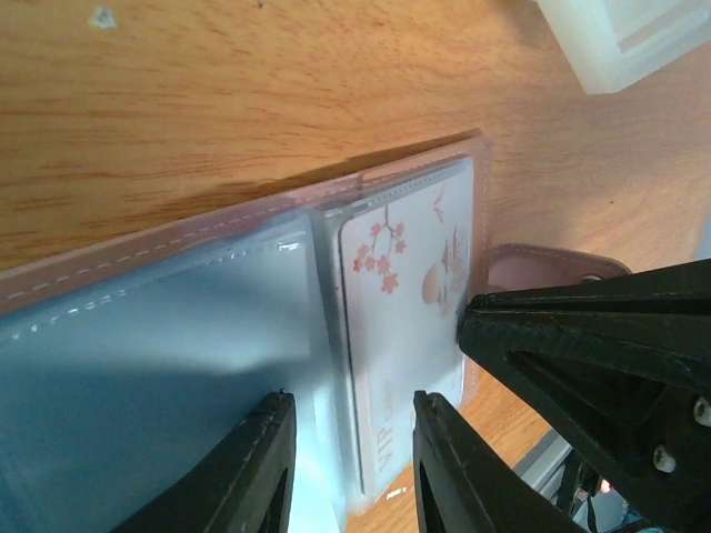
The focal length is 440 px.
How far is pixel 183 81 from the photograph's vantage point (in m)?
0.072

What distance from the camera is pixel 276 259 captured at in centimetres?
8.7

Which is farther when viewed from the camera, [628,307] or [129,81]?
[628,307]

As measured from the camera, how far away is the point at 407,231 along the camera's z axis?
111mm

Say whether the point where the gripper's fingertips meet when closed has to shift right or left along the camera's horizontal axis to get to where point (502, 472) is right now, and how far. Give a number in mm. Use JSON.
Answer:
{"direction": "right", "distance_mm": 21}

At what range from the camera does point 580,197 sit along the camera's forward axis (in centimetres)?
20.9

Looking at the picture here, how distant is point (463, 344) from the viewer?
142mm

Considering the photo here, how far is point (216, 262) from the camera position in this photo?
0.257 feet

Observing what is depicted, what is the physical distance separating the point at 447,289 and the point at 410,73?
62 mm

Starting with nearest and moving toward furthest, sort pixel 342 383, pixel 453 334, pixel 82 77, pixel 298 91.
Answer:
1. pixel 82 77
2. pixel 298 91
3. pixel 342 383
4. pixel 453 334

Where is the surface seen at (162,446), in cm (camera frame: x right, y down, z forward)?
(-3.5, 3.4, 7.9)

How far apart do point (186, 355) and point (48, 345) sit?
22mm

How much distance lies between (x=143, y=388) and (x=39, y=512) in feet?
0.075

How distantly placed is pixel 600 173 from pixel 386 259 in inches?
6.69

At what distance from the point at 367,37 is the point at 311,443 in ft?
0.314

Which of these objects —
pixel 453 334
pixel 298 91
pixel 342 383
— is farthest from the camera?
pixel 453 334

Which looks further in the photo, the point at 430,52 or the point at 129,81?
the point at 430,52

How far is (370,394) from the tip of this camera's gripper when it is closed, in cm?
2.1

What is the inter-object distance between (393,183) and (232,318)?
50 millimetres

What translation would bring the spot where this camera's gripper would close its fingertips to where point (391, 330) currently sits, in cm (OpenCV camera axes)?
(1.0, -1.6, 2.1)

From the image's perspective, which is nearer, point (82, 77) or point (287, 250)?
point (82, 77)

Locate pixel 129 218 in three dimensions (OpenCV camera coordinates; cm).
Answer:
(-3.7, -0.7, 7.1)

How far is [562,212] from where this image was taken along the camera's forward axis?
0.653ft

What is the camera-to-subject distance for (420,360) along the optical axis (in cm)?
13.1

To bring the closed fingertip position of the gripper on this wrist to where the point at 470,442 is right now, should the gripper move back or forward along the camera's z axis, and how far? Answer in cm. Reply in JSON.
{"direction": "back", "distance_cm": 2.5}

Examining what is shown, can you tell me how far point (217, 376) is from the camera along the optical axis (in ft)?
0.275

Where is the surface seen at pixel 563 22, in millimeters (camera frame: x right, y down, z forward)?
(48, -54, 97)
